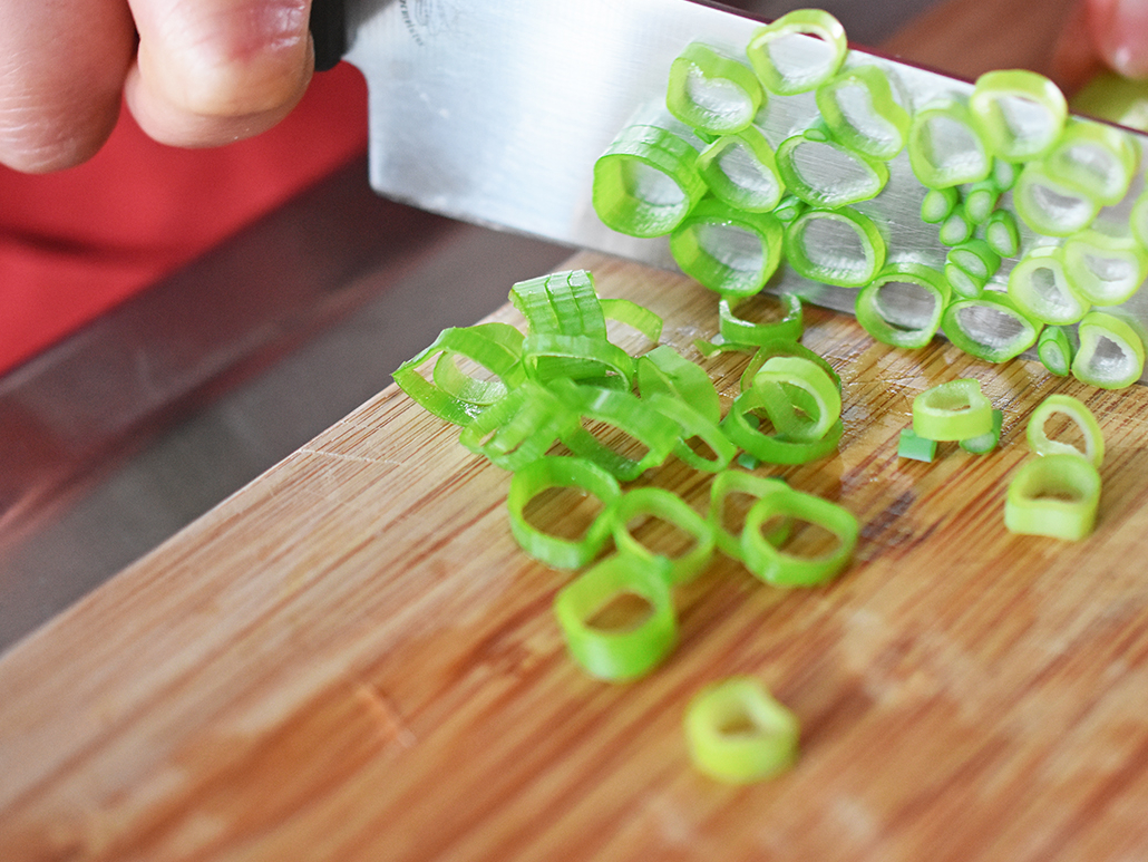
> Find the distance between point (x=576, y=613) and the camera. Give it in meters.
about 0.202 meters
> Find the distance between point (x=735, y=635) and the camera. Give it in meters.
about 0.203 meters
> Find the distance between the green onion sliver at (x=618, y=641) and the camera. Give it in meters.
about 0.197 meters
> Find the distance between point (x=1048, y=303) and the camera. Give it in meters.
about 0.225 meters
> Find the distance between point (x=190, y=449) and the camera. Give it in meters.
about 0.241 meters
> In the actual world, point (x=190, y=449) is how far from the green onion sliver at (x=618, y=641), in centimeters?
about 7.3 centimeters
